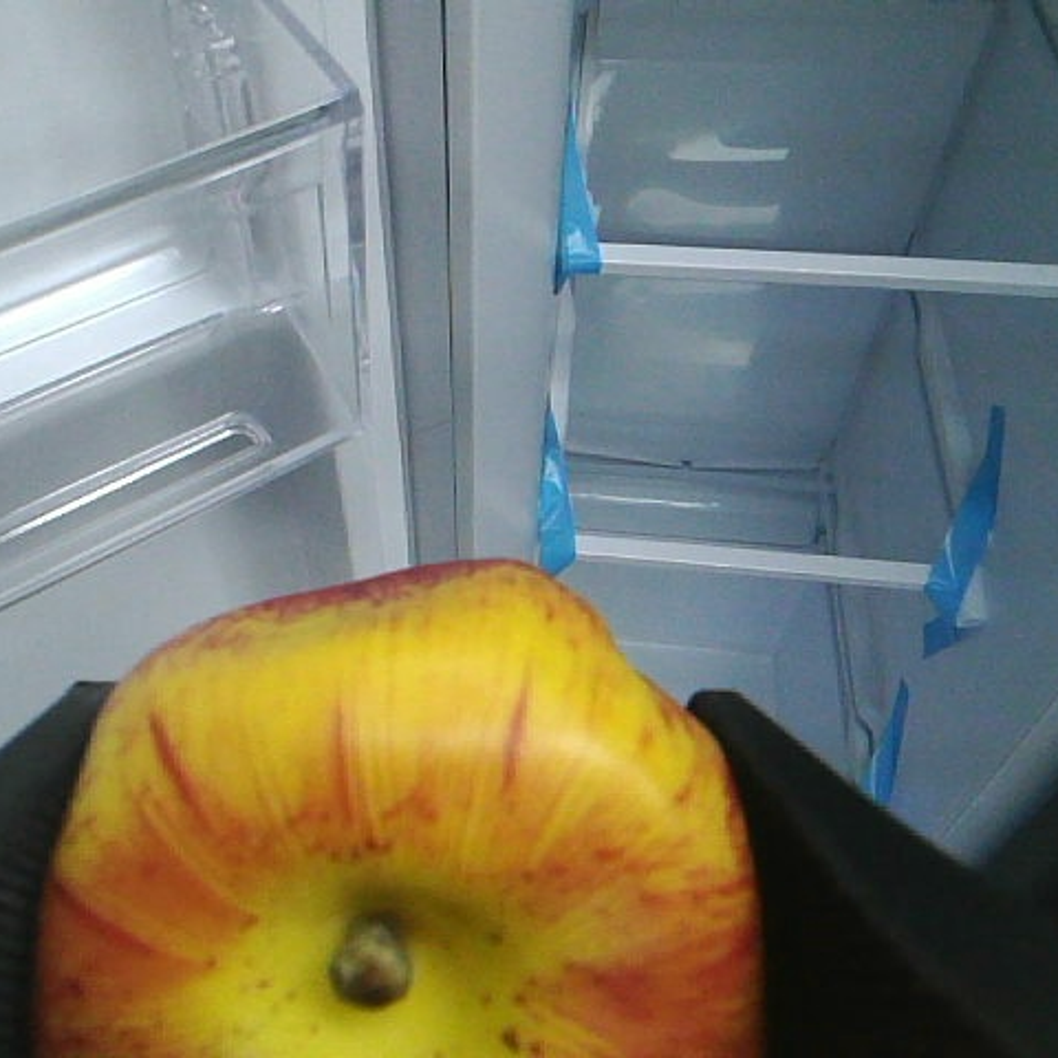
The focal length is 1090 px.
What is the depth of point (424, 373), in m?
0.435
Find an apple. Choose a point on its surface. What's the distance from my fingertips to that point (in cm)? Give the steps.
Where the fingertips would meet: pixel (414, 762), depth ≈ 12.0 cm
Apple: pixel (393, 816), depth ≈ 8.1 cm
Forward = object depth - fingertip depth = 8.1 - 12.0 = -3.9 cm
Right of the fingertips ≈ -0.2 cm
Down from the fingertips ≈ -0.6 cm
Straight-line distance = √(forward² + right² + down²) = √((-3.9)² + (-0.2)² + (-0.6)²) = 4.0 cm
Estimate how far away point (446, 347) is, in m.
0.428
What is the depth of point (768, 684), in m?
1.250
